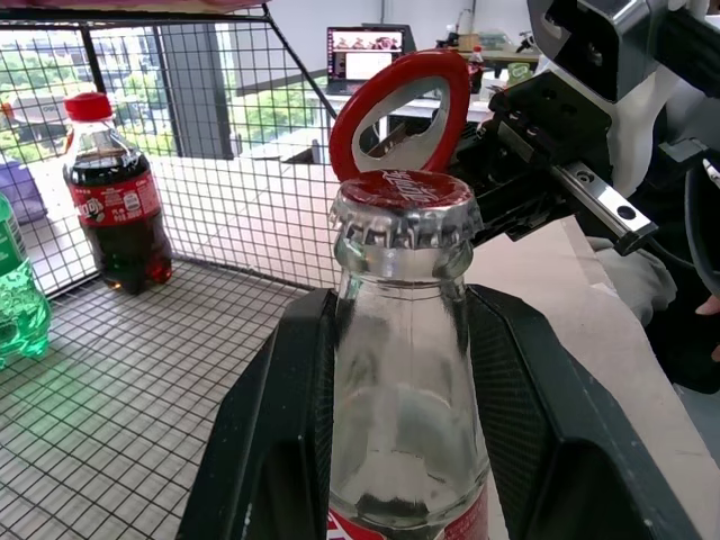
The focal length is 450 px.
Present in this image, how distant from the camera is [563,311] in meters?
0.360

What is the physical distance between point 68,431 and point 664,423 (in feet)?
1.124

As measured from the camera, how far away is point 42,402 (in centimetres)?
27.5

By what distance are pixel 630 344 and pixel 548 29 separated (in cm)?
25.4

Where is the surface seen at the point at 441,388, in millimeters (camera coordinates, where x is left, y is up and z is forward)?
(-17, -25, 95)

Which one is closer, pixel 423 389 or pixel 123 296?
pixel 423 389

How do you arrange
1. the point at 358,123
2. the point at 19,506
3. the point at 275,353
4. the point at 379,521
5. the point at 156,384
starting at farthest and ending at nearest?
the point at 156,384 > the point at 19,506 > the point at 358,123 > the point at 379,521 > the point at 275,353

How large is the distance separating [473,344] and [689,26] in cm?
11.9

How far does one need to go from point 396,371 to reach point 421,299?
0.67 inches

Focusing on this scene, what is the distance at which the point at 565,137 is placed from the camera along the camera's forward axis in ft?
0.530

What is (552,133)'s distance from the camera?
0.164 metres

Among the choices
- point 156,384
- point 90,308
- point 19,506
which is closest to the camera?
point 19,506

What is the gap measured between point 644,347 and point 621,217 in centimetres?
21.7

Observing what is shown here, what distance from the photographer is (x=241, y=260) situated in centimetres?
43.2

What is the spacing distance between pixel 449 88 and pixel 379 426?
0.107 metres

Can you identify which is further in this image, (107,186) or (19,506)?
(107,186)

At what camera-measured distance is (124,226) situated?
0.350m

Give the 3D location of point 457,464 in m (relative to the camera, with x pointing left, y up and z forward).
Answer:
(-0.022, -0.043, 0.100)

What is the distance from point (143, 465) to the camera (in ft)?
0.777

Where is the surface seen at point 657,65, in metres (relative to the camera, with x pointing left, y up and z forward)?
(-0.100, 0.070, 0.149)

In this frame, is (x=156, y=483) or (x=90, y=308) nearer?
(x=156, y=483)

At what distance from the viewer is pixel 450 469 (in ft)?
0.326

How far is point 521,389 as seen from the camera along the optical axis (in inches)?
2.71
